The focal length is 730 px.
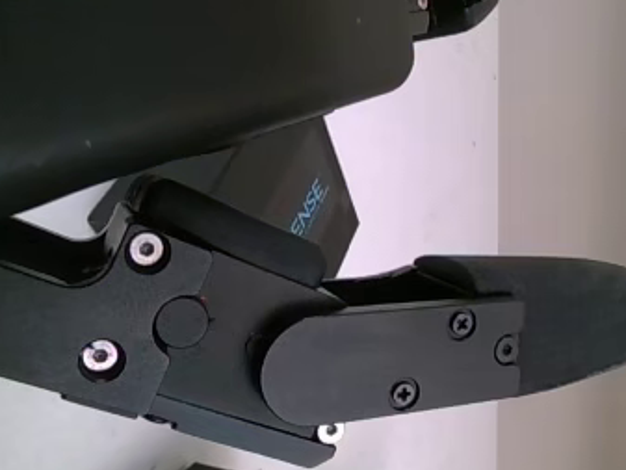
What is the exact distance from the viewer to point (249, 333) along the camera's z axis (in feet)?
0.283

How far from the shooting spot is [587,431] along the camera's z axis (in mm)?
611

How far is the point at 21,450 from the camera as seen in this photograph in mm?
204

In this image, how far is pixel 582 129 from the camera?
1.770ft

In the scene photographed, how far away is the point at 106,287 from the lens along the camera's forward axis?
0.259 feet

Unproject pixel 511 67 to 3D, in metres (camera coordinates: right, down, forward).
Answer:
(0.153, -0.129, 0.554)

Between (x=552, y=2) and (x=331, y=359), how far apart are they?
505mm

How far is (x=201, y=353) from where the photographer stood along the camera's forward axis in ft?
0.277

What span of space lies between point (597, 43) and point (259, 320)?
1.648 feet

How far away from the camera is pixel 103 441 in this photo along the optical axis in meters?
0.231

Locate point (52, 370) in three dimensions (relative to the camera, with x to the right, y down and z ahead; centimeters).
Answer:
(-2.8, 1.4, 7.9)

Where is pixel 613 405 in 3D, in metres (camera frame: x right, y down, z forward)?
(0.250, 0.142, 0.592)

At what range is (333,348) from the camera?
0.088m

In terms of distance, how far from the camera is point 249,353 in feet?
0.284
